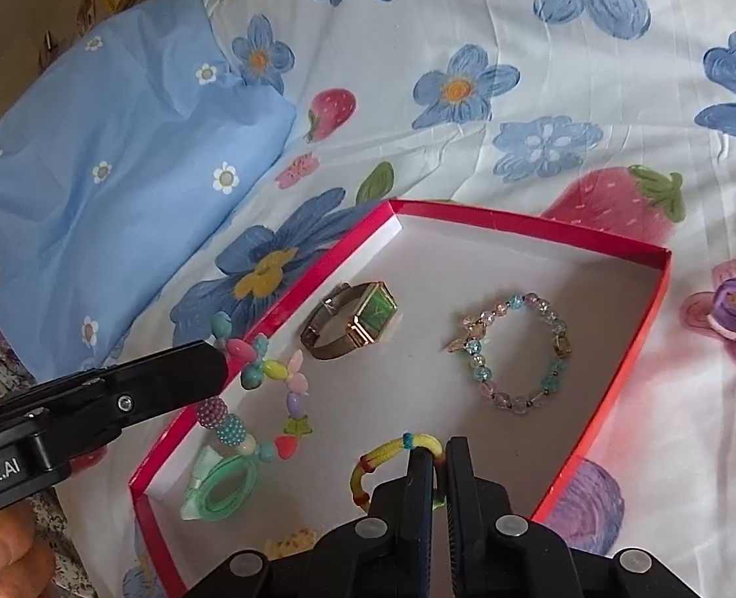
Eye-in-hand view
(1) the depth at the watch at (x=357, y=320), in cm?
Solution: Around 23.5 centimetres.
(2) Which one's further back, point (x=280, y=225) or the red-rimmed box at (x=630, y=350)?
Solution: Farther: point (x=280, y=225)
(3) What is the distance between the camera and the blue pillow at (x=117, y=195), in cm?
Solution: 59.5 centimetres or so.
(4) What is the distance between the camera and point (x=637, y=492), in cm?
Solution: It's 11.8 centimetres away.
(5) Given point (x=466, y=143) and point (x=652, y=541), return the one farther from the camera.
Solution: Point (x=466, y=143) is more distant.
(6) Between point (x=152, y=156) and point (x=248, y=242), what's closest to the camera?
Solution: Point (x=248, y=242), by the look of it.
